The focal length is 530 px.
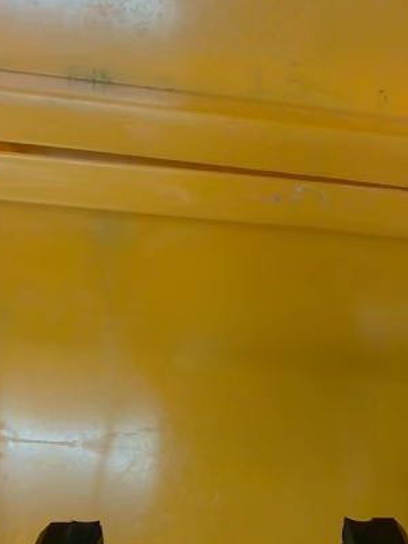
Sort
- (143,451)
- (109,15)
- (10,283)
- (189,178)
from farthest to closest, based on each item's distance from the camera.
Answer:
(143,451) > (10,283) > (109,15) > (189,178)

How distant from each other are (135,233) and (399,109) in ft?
0.406

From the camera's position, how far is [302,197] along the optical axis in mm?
165

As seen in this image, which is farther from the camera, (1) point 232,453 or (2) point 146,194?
(1) point 232,453

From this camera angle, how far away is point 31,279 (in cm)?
24.3

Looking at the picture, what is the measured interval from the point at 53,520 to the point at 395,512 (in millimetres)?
191

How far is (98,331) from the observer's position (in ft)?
0.826

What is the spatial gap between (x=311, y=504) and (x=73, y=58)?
251 mm

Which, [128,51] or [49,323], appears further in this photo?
[49,323]

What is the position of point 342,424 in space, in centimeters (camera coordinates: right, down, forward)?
(7.2, 7.9, 26.9)

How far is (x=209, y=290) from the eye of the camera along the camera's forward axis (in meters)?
0.245

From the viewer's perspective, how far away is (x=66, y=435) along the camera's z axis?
0.271 meters

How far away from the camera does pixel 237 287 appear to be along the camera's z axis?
244 mm

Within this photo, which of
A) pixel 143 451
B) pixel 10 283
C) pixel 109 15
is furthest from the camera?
pixel 143 451

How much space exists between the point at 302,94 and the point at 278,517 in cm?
22.2

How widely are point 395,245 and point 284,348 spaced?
0.231ft

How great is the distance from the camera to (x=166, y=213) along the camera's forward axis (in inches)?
6.66

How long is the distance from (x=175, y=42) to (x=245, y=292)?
11.0cm

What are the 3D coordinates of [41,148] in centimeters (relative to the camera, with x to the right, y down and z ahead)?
(-4.9, -3.7, 16.3)

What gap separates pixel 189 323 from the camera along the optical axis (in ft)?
0.821

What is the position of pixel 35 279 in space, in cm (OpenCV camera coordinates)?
(-7.6, 0.4, 24.3)

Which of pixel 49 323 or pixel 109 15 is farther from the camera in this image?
pixel 49 323

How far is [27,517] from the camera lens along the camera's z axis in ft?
0.947
